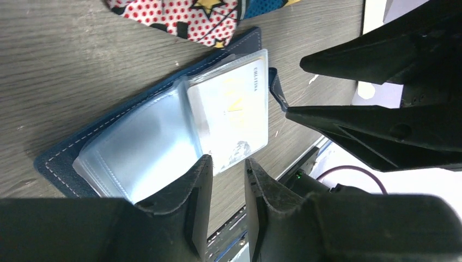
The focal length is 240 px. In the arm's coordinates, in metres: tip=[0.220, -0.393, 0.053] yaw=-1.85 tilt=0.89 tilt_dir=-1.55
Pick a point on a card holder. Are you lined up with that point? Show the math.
Card holder: pixel (53, 162)
Spot straight below the gripper: (200, 145)
Offset right in the picture ≈ -0.075 m
Offset up in the picture ≈ 0.030 m, ignoring height (the point only appears below the landing spot because of the viewpoint)
Picture right, in the arm's axes = (cos(yaw), sin(yaw)) = (cos(-1.85), sin(-1.85)) = (-0.276, -0.961)
Picture up, in the arm's axes = (-sin(yaw), cos(yaw)) = (0.961, -0.276)
Move = offset right · picture right + offset up · picture up = -0.075 · (-0.276, -0.961) + 0.030 · (0.961, -0.276) = (0.050, 0.064) m
Goal = tip + move = (0.220, -0.393) + (0.050, 0.064) = (0.270, -0.329) m
Length of the move = √(0.050² + 0.064²) = 0.081 m
Lined up (within 0.02 m)? 0.081 ≥ 0.02, so no
